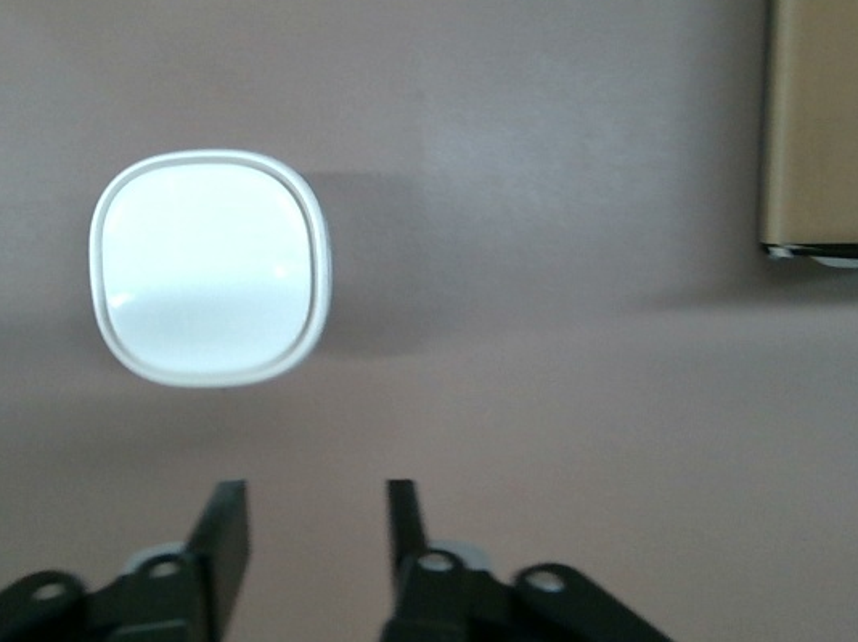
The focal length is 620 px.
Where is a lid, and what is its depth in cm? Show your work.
Location: (209, 239)
Edge pixels: (90, 268), (330, 268)
Size in the image = 330 − 90 = 240 px
Actual size ≈ 12.8 cm
Distance = focal length × actual size ÷ size in the image = 620 × 12.8 ÷ 240 = 33.1 cm
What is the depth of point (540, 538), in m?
0.480
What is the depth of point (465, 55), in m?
0.443
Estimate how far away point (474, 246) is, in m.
0.457
